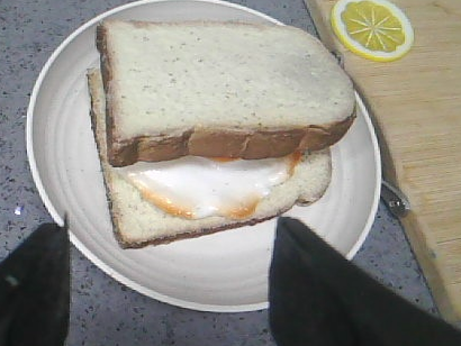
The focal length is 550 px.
> What's the distance to the sandwich at pixel x=218, y=118 from the camera position? Report lengths in m. Digits only.
0.274
> please estimate depth for the fried egg at pixel x=191, y=188
Report lengths in m. Digits only.
0.288
> I need the width of the sandwich at pixel x=218, y=118. Report lengths in m. Digits only.
0.144
